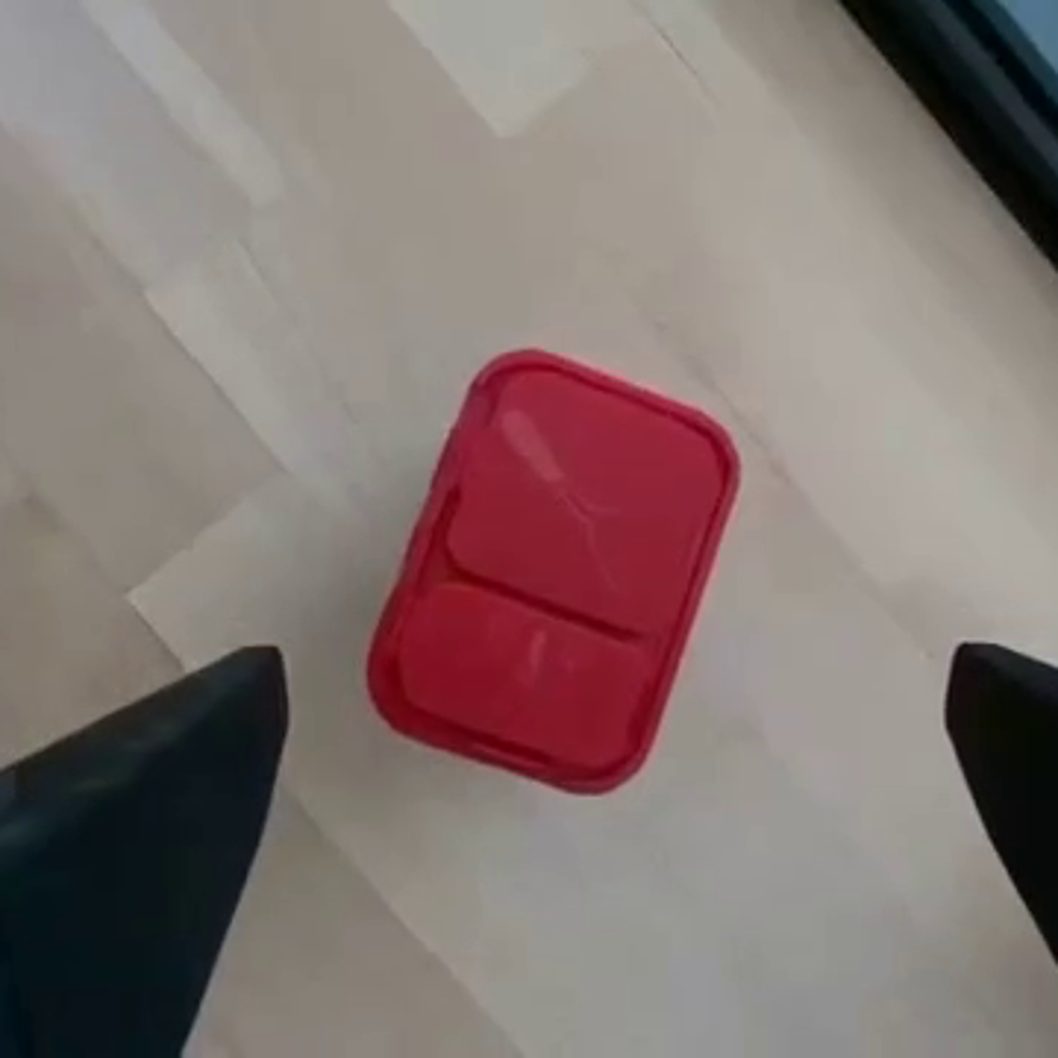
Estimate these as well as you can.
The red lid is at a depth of fifteen centimetres.
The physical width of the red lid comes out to five centimetres.
